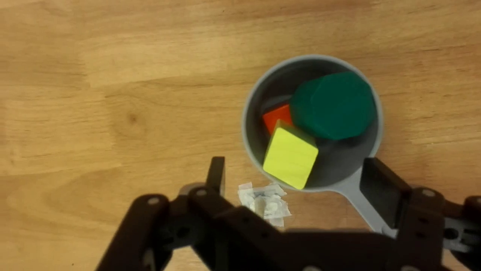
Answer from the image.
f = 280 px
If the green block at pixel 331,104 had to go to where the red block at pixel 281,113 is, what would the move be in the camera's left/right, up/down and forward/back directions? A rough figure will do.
1 in to the left, 0 in down, 2 in forward
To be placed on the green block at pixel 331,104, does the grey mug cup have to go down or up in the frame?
up
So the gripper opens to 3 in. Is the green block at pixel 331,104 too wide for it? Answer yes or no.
no
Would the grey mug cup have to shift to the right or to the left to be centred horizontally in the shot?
left
